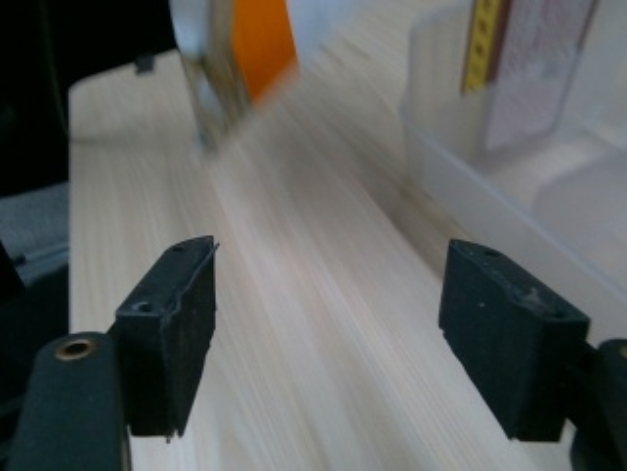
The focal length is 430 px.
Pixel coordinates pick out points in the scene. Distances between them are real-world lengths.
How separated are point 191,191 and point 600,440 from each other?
28.3 centimetres

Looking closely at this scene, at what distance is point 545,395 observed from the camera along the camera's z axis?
72 millimetres

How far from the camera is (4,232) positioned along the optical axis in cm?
129.4

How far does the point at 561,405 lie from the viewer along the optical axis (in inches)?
2.85

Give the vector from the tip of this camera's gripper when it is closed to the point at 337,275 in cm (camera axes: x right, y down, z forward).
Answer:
(1.1, 1.6, 12.5)

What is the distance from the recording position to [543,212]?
192mm

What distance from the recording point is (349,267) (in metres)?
0.240

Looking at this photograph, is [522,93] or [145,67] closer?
[522,93]

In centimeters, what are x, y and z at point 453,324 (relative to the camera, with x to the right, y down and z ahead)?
(3.1, 2.0, 9.7)

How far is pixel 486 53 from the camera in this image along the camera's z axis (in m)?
0.225

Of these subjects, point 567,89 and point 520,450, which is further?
point 567,89

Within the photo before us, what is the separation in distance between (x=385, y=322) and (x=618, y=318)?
93mm

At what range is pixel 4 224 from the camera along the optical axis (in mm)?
1319

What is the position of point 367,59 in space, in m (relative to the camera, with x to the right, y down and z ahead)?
(0.051, -0.167, 0.409)

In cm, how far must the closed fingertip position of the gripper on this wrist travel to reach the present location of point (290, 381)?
10.6

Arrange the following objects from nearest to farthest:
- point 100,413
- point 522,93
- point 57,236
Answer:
point 100,413 < point 522,93 < point 57,236

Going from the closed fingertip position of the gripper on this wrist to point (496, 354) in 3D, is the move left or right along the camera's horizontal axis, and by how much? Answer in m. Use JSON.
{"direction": "right", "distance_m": 0.032}

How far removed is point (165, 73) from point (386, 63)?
0.234 metres

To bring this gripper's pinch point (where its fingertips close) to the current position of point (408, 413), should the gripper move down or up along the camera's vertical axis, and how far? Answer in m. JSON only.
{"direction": "down", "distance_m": 0.069}

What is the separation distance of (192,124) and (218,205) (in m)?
0.118

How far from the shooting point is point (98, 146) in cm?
36.6

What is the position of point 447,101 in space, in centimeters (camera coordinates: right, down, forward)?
(8.2, -8.2, 26.6)

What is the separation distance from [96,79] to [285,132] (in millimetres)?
272

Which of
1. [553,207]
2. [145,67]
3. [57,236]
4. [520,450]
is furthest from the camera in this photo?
[57,236]

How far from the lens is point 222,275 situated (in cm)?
24.8

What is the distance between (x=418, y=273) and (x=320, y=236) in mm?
62

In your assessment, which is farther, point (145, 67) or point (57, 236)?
point (57, 236)
